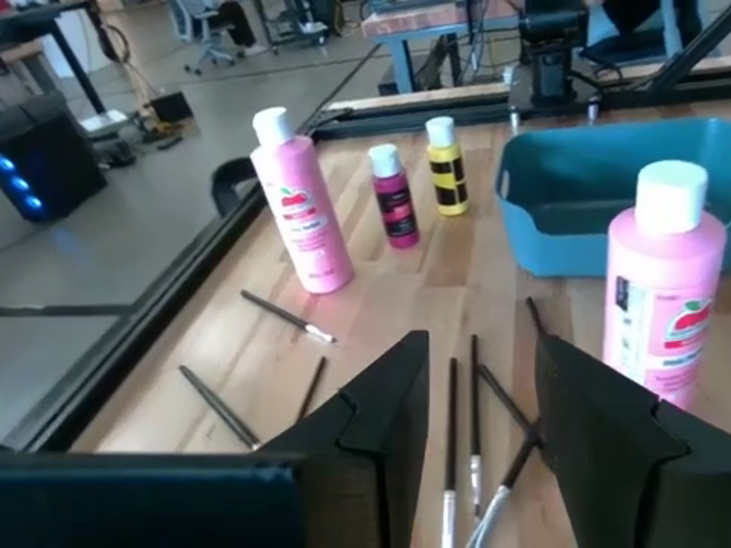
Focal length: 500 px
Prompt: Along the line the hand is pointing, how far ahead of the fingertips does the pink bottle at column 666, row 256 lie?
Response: 10 cm

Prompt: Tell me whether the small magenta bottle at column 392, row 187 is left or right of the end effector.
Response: left

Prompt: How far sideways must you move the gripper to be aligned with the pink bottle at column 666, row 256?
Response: right: 9 cm

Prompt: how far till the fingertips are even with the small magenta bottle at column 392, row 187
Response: 36 cm

